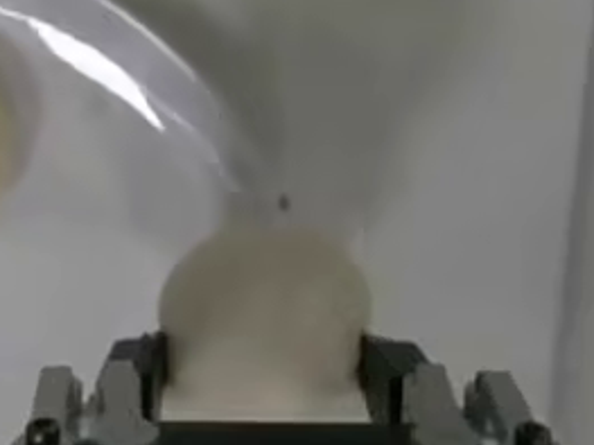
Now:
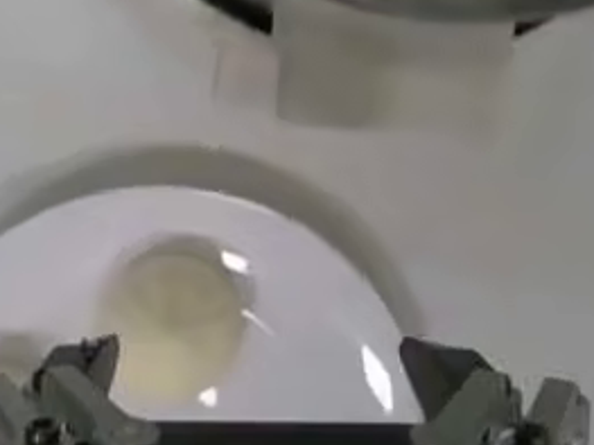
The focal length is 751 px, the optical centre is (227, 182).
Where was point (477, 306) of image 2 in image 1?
[360, 126]
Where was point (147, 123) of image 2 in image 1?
out of view
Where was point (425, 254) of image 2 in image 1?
[286, 55]
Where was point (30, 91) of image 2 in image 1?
out of view
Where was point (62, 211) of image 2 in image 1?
out of view
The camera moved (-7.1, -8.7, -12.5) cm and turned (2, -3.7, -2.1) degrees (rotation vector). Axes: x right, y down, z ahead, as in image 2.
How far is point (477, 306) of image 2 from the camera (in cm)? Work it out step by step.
Same point in image 1: (360, 126)
Lens distortion: small
Corrected for the turn = (360, 126) rotated by (-2, 3.7, 2.1) degrees = (412, 158)
Shift in y = 158 - 306 = -148 px
Pixels from centre = 158 - 182 = -24 px
Depth = (focal length * move down - pixels from centre * move ahead) / shift = (751 * (-8.7) - (-24) * (-12.5)) / (-148) = (-6533.7 - 300) / (-148) = -6833.7 / (-148) = 46.2 cm
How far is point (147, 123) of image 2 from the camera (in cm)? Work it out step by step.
Same point in image 1: out of view, so can't triangulate
Depth ≈ 43.4 cm
